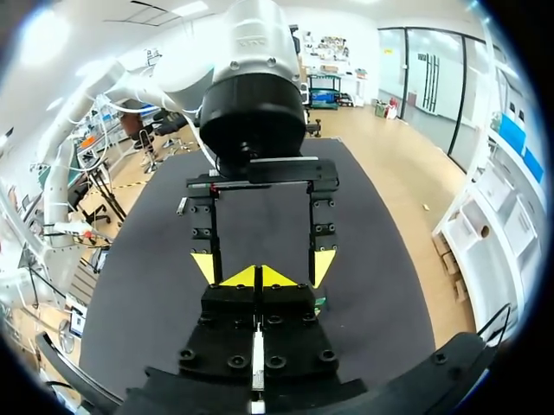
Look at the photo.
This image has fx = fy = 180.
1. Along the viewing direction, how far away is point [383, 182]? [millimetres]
1469 mm
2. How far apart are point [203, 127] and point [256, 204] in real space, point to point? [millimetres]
304 mm
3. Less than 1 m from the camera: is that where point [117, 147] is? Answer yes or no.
No
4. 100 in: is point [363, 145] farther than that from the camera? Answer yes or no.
No
